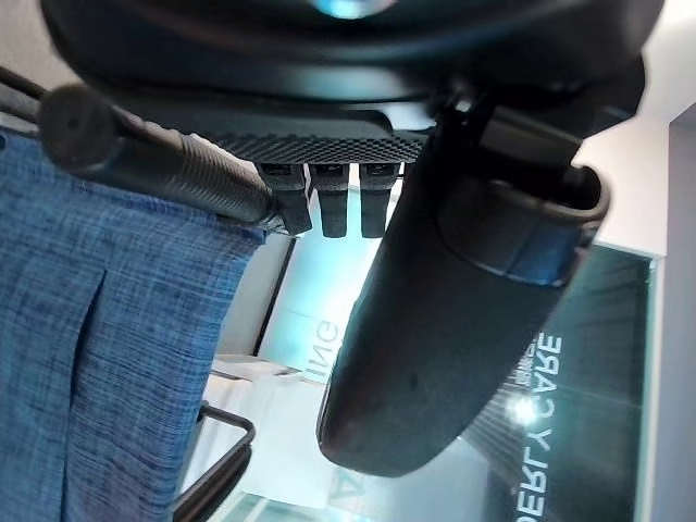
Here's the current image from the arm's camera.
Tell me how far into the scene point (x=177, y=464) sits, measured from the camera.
About 21.7 cm.
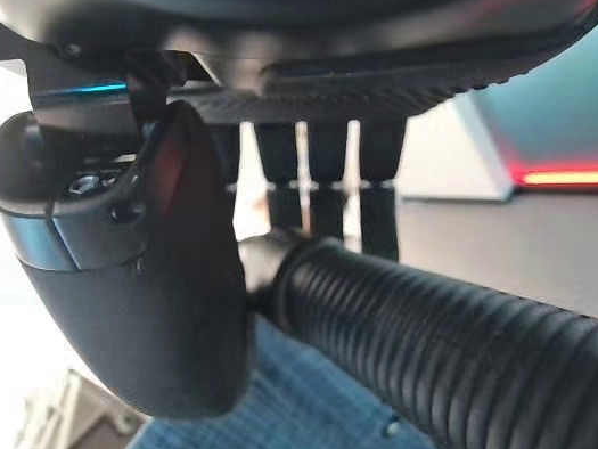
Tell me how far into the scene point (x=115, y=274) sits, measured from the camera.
About 5.7 cm.
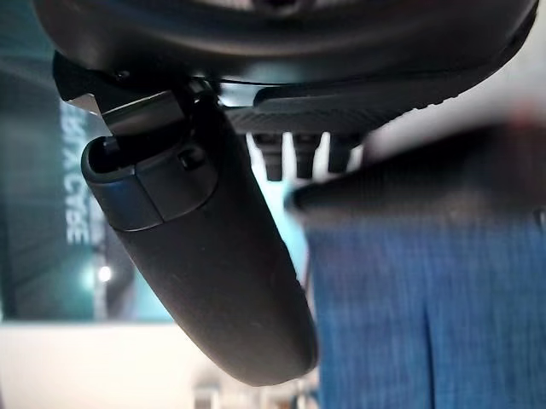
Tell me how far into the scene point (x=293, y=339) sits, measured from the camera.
About 7.4 cm.
